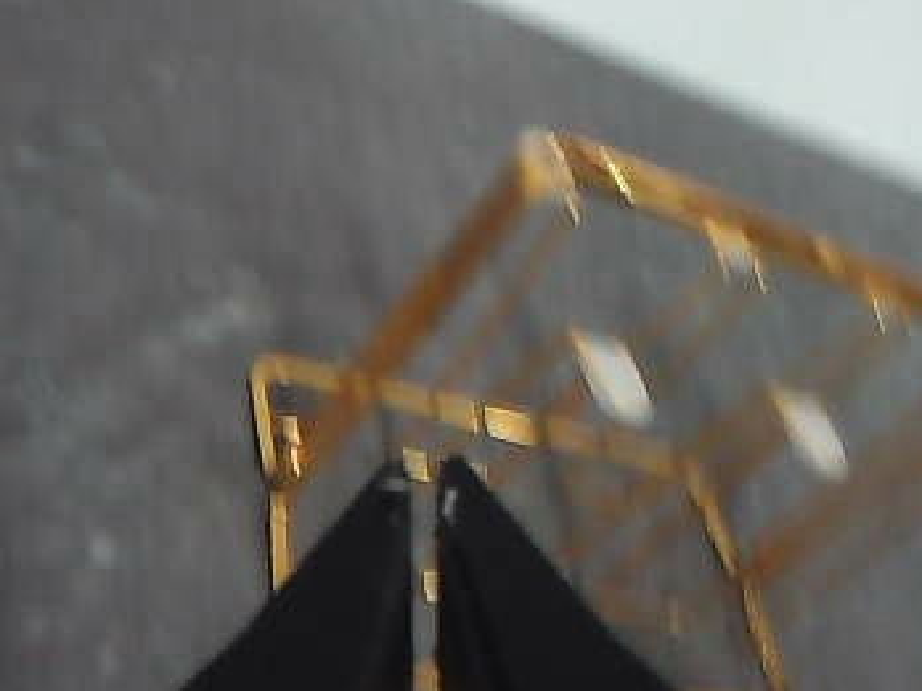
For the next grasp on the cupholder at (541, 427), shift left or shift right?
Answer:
Right
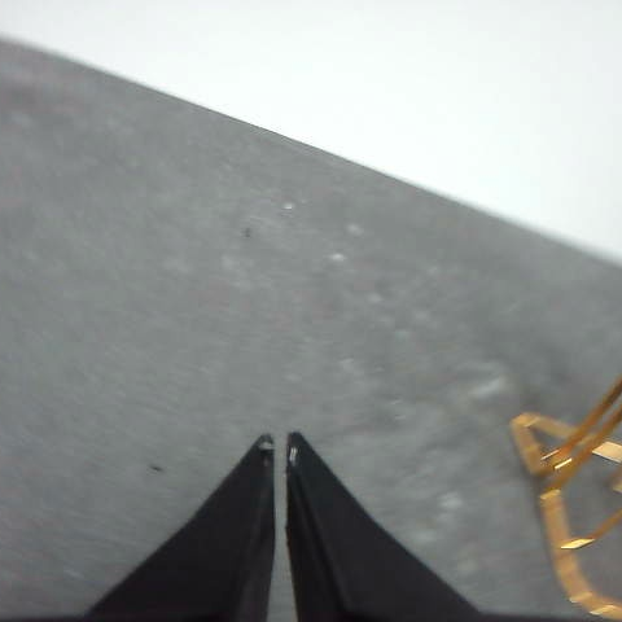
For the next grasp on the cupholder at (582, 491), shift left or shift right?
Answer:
Right
